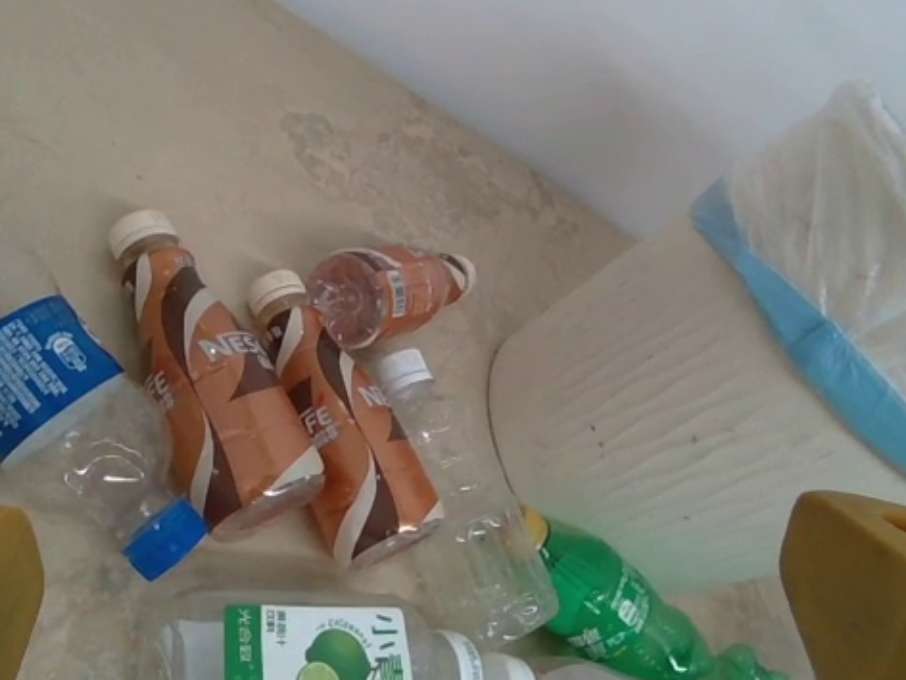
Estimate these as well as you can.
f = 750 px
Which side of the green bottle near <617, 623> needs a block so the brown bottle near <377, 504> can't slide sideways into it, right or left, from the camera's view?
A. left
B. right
A.
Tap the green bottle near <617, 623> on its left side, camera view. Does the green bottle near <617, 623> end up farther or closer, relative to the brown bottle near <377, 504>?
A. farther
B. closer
A.
